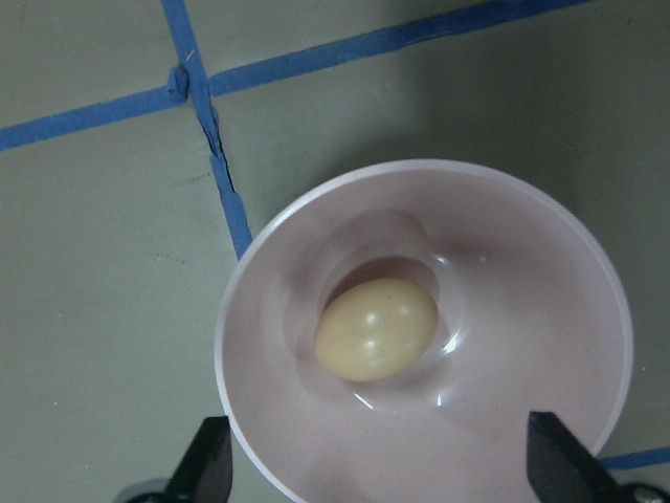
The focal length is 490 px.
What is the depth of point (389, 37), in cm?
21.4
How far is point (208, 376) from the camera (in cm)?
25.9
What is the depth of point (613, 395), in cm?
17.8
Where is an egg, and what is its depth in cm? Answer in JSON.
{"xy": [378, 327], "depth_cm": 20.6}
